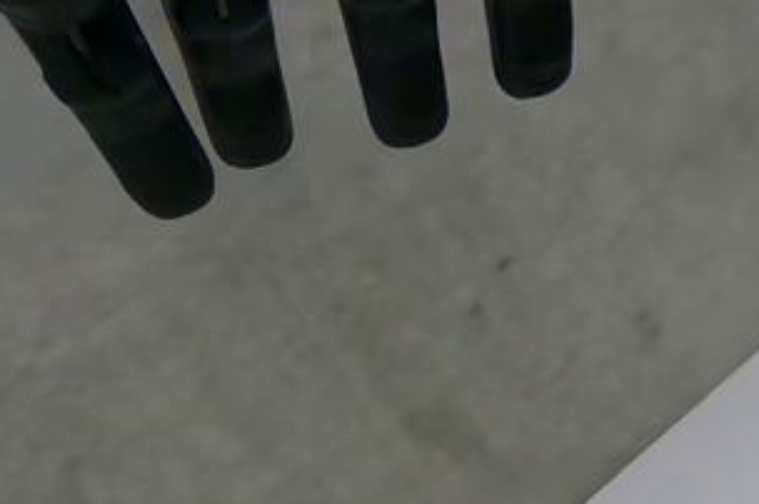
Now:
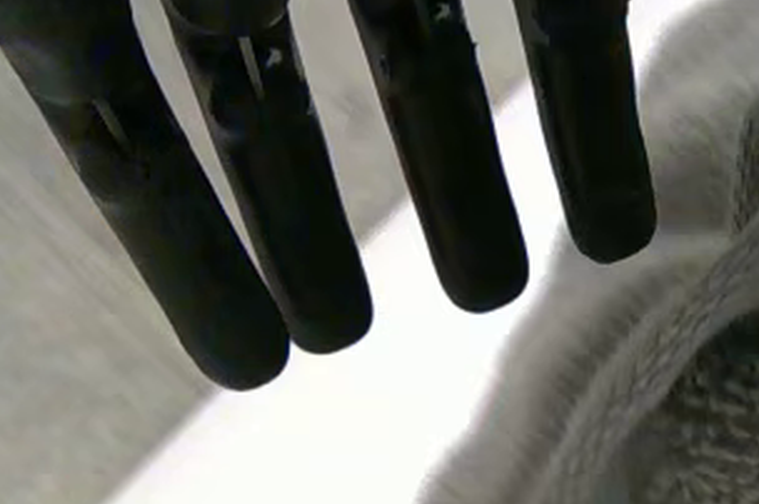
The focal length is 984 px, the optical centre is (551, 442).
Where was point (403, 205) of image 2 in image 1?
[681, 423]
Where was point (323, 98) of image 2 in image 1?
[621, 318]
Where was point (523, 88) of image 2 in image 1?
out of view
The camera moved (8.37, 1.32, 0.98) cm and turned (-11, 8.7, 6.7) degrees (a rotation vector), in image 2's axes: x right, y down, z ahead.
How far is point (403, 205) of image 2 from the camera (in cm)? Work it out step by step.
In image 1: (681, 423)
Lens distortion: small
With the camera's turn undone = (681, 423) rotated by (11, -8.7, -6.7) degrees = (518, 225)
Parallax in x = 518 − 403 = 115 px
Pixels from centre = 518 − 551 = -33 px
Depth = (focal length × move right − pixels from centre × move ahead) ÷ parallax = (984 × 8.37 − (-33) × 0.98) ÷ 115 = (8236.08 − (-32.34)) ÷ 115 = 8268.42 ÷ 115 = 71.9 cm
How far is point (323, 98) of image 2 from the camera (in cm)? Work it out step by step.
In image 1: (621, 318)
Lens distortion: small
With the camera's turn undone = (621, 318) rotated by (11, -8.7, -6.7) degrees = (444, 120)
Parallax in x = 444 − 323 = 121 px
Pixels from centre = 444 − 551 = -107 px
Depth = (focal length × move right − pixels from centre × move ahead) ÷ parallax = (984 × 8.37 − (-107) × 0.98) ÷ 121 = (8236.08 − (-104.86)) ÷ 121 = 8340.94 ÷ 121 = 68.9 cm
